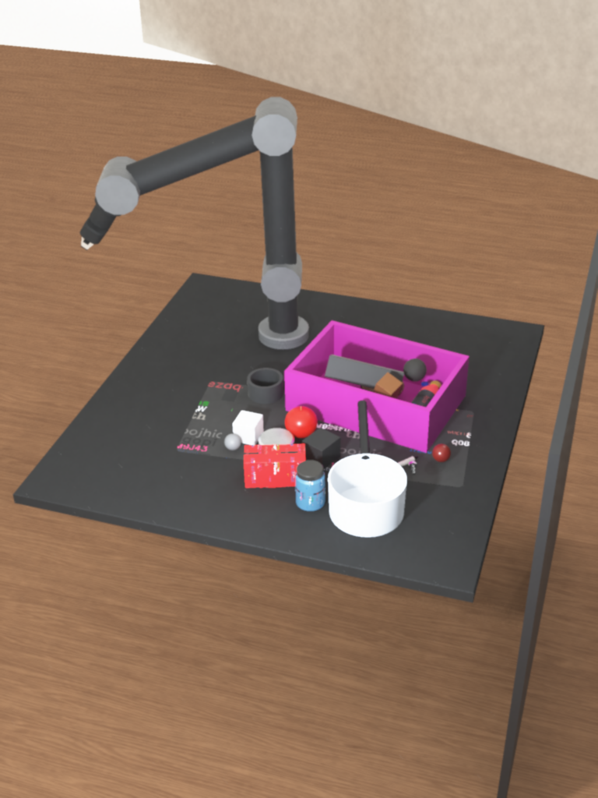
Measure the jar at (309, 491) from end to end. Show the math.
Actual span ≈ 11.3 cm
Edges: (309, 460), (309, 510)
Span in the image = 510 - 460 = 50 px
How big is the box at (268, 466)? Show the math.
Actual span ≈ 11.6 cm
Edges: (244, 466), (296, 466)
Span in the image = 296 - 244 = 52 px
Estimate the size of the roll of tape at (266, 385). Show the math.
Actual span ≈ 8.8 cm
Edges: (247, 385), (283, 385)
Span in the image = 283 - 247 = 36 px
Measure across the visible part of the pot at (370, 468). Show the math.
Actual span ≈ 15.3 cm
Edges: (332, 468), (401, 468)
Span in the image = 401 - 332 = 69 px
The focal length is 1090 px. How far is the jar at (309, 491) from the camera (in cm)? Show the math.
Depth = focal length × actual span / span in the image = 1090 × 11.3 / 50 = 246.3 cm
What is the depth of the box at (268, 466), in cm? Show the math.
Depth = focal length × actual span / span in the image = 1090 × 11.6 / 52 = 243.2 cm
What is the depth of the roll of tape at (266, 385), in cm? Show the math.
Depth = focal length × actual span / span in the image = 1090 × 8.8 / 36 = 266.4 cm
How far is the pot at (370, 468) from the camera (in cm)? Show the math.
Depth = focal length × actual span / span in the image = 1090 × 15.3 / 69 = 241.7 cm
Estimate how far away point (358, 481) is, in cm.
246.8
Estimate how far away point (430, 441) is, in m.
2.581
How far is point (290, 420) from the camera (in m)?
2.598
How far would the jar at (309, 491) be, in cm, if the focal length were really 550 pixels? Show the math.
Depth = focal length × actual span / span in the image = 550 × 11.3 / 50 = 124.3 cm
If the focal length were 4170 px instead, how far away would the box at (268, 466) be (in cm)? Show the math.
Depth = focal length × actual span / span in the image = 4170 × 11.6 / 52 = 930.2 cm
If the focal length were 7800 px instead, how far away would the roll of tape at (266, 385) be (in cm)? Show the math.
Depth = focal length × actual span / span in the image = 7800 × 8.8 / 36 = 1906.7 cm
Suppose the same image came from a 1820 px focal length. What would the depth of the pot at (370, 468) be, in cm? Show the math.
Depth = focal length × actual span / span in the image = 1820 × 15.3 / 69 = 403.6 cm
